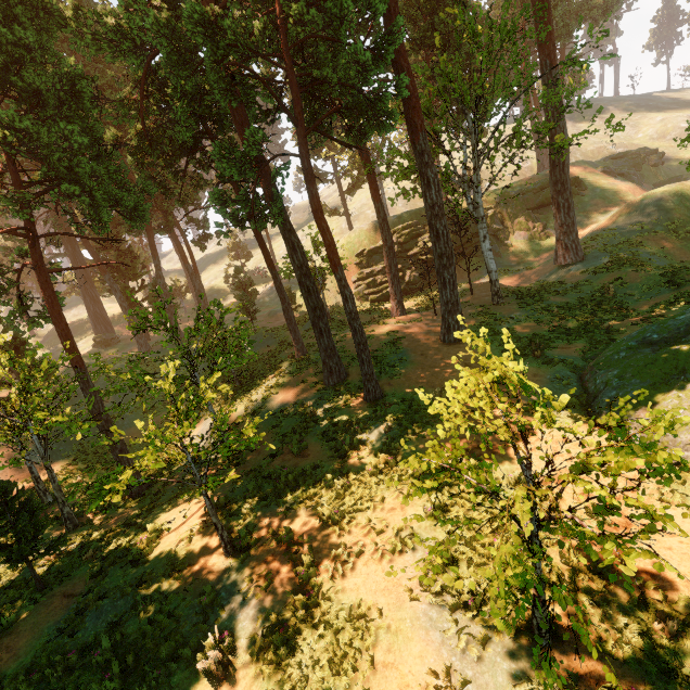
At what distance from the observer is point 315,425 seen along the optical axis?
600 inches

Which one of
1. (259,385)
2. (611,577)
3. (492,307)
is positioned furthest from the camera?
(492,307)

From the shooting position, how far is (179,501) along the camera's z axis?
13.3 metres

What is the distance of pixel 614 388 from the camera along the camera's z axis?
1138 cm

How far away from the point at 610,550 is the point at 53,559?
15.8 metres

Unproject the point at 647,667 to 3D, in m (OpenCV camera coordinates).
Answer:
(4.87, 5.20, 5.59)

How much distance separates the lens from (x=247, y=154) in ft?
44.7

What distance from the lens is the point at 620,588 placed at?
6.84 m

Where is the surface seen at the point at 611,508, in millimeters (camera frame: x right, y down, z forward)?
(3892, 2387, 5075)

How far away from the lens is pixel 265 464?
13.9 meters

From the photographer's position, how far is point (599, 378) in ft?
40.7

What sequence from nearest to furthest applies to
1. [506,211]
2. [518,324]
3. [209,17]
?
[209,17], [518,324], [506,211]

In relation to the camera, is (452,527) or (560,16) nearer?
(452,527)

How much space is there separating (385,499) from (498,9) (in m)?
71.4

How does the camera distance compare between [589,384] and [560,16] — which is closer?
[589,384]

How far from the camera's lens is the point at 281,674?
253 inches

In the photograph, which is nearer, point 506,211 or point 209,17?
point 209,17

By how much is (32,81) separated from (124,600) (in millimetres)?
16579

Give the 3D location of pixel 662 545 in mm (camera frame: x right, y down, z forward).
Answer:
(6861, 4329, 7509)

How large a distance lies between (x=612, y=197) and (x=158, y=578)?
49464mm

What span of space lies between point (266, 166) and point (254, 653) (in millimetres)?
16558

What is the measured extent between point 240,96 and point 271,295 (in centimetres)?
3331

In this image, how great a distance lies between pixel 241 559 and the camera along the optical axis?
9.27 metres
